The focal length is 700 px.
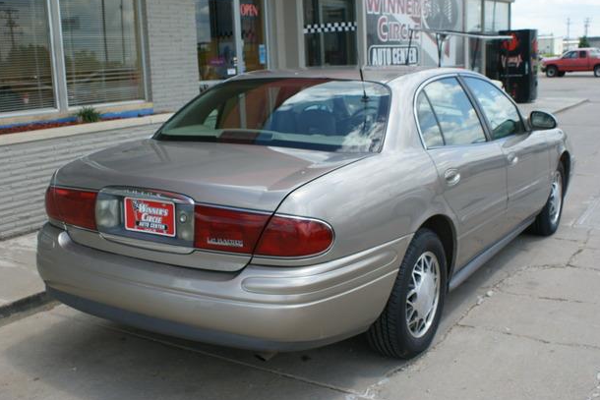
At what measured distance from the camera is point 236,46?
33.9 ft

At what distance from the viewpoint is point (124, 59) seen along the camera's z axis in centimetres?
804

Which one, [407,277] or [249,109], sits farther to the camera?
[249,109]

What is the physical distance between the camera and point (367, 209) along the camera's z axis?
3270mm

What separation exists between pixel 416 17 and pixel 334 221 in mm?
11303

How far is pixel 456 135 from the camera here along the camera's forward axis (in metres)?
4.44

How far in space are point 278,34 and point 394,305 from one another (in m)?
8.28

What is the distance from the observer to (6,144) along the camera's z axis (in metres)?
6.31

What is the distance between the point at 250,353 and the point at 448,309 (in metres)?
1.45

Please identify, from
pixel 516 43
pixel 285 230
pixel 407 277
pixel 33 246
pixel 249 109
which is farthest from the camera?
pixel 516 43

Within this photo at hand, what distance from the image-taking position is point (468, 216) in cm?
424

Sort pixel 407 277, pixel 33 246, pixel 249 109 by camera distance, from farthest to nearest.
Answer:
1. pixel 33 246
2. pixel 249 109
3. pixel 407 277

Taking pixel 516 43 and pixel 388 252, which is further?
pixel 516 43

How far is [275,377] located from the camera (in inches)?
144

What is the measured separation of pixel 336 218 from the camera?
10.2ft

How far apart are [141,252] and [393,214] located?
124 cm

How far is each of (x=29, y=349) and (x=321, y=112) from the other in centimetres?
221

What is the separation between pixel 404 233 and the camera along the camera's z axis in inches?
139

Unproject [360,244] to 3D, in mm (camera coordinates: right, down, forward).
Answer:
(278, 204, 3216)

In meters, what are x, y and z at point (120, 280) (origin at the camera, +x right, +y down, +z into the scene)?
(-0.85, 0.38, 3.28)

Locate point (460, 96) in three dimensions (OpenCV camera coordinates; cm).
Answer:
(109, -70, 476)

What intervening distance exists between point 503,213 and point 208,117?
83.2 inches
